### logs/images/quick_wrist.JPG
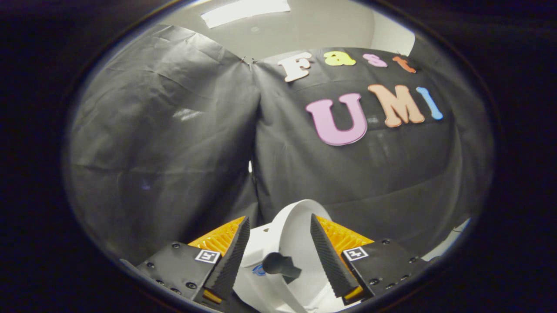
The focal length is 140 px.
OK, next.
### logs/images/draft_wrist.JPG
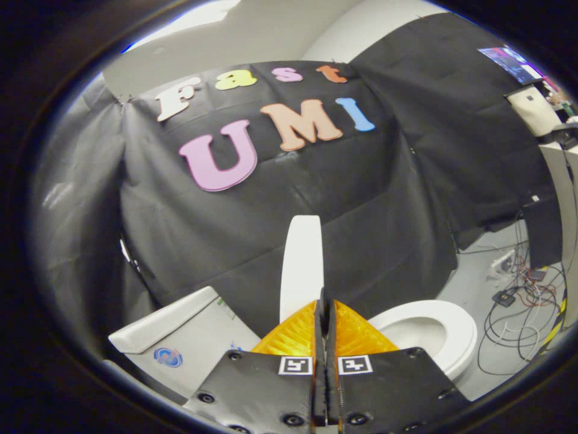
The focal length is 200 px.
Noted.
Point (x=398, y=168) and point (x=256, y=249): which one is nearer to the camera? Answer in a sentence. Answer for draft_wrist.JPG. Checking point (x=398, y=168) against point (x=256, y=249), the one with less depth is point (x=256, y=249).
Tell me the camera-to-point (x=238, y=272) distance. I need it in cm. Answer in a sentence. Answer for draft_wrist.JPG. Looking through the camera, point (x=238, y=272) is about 68.6 cm away.
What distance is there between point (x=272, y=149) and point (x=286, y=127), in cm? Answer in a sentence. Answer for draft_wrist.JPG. distance from point (x=272, y=149) to point (x=286, y=127) is roughly 15.7 cm
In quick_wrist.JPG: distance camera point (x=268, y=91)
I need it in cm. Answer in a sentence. The distance between the lens and point (x=268, y=91) is 86.1 cm.
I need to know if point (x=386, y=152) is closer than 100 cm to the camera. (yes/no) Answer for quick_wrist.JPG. yes
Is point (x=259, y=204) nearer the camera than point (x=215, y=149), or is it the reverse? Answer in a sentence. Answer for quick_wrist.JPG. From the camera's viewpoint, the closer of point (x=259, y=204) and point (x=215, y=149) is point (x=215, y=149).
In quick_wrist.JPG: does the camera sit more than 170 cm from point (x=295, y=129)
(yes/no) no
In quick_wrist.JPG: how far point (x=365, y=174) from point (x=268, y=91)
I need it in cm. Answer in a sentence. The Euclidean distance from point (x=365, y=174) to point (x=268, y=91) measures 84.2 cm.
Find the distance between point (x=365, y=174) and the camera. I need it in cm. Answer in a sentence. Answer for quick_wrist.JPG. The camera is separated from point (x=365, y=174) by 62.1 cm.
